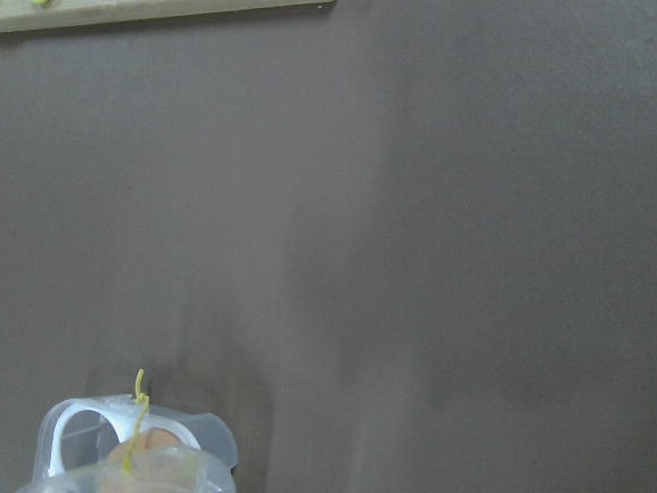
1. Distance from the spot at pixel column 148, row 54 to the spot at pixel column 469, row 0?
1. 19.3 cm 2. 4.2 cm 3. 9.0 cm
1.
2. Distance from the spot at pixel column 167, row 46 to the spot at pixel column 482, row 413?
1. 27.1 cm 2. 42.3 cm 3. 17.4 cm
1.
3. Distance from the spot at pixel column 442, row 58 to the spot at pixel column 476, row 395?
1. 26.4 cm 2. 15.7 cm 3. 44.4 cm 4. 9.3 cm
2.
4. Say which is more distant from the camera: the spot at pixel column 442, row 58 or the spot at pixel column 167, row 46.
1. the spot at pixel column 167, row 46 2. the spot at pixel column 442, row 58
1.
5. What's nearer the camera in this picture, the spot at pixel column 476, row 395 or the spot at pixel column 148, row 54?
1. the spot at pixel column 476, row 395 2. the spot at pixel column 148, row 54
1.
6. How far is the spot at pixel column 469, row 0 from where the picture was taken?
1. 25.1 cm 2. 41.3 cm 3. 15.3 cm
1.
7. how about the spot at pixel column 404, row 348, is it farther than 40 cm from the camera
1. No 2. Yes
1.
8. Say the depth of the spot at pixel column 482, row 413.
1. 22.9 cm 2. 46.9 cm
1.
